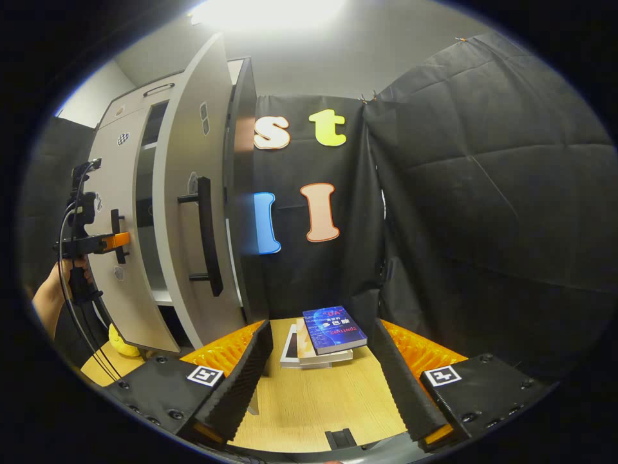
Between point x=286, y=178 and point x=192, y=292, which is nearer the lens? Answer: Point x=192, y=292.
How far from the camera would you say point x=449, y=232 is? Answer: 49.6 centimetres.
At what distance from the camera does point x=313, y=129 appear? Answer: 83.9 centimetres.
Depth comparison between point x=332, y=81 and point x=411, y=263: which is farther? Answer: Point x=332, y=81.
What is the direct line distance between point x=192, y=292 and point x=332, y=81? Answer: 122.4 centimetres.
